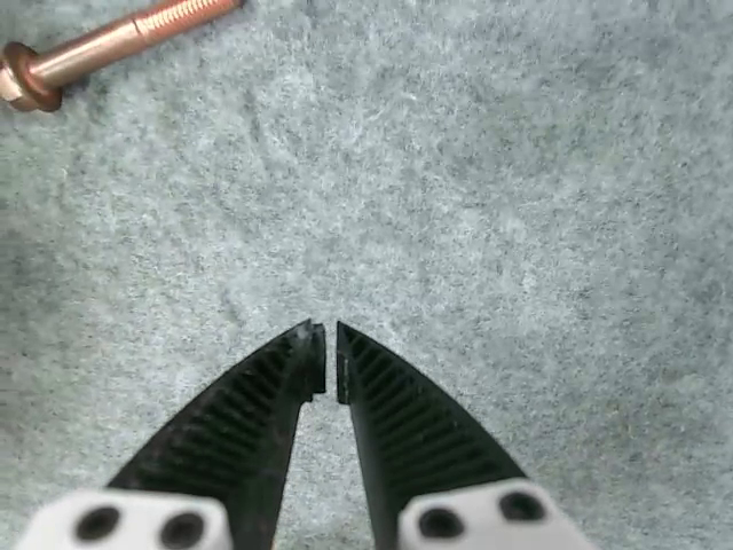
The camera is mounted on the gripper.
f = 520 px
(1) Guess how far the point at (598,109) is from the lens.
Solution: Somewhere near 6.2 inches.
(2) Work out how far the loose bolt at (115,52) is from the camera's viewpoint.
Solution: Roughly 5.8 inches.
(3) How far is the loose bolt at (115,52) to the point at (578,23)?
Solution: I'd say 5.2 inches.
